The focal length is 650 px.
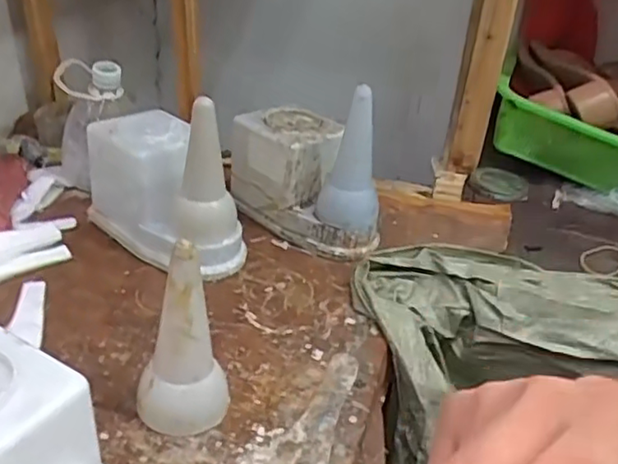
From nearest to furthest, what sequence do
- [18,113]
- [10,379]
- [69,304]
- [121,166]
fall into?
[10,379], [69,304], [121,166], [18,113]

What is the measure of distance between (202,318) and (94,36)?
84.6cm

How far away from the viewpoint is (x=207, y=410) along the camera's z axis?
494 millimetres

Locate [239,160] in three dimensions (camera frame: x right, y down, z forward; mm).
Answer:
(-85, -87, 788)

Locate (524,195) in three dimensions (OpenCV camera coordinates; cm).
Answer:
(29.8, -5.1, 89.3)

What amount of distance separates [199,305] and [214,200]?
22.3 centimetres

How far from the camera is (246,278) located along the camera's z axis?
2.227ft

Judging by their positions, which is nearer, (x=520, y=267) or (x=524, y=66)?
(x=520, y=267)

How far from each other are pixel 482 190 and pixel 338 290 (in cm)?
32.8

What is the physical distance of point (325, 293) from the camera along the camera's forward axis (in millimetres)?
667

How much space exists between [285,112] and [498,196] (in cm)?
32.0

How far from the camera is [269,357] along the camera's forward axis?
573mm

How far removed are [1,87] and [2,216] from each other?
33.0 cm

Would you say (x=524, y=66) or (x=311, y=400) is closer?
(x=311, y=400)

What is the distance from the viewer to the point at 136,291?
0.644 meters

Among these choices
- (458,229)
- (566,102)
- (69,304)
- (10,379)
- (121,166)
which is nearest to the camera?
(10,379)

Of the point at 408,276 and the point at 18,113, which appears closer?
the point at 408,276

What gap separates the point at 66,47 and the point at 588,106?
842 millimetres

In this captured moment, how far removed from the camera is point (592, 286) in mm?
708

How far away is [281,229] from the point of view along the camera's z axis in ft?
2.445

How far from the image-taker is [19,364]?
381mm

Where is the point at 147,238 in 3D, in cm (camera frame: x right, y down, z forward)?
(-17.1, 0.7, 68.4)

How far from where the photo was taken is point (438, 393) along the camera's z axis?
1.935 feet
